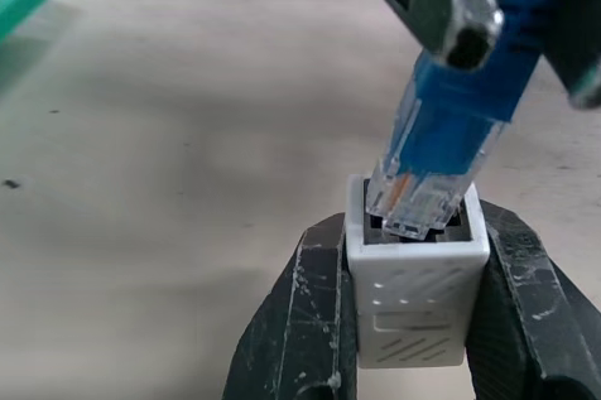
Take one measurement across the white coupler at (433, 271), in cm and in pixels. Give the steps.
True span ≈ 2.0 cm
Opposite edges: (350, 271), (482, 271)
Apparent span = 482 − 350 = 132 px
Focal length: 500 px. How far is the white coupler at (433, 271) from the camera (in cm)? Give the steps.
Distance = focal length × true span ÷ apparent span = 500 × 2.0 ÷ 132 = 7.6 cm
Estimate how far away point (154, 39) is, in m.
0.18
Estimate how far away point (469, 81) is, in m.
0.06
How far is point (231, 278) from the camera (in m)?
0.11
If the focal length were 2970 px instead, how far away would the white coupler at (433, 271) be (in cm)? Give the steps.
Distance = focal length × true span ÷ apparent span = 2970 × 2.0 ÷ 132 = 45.0 cm
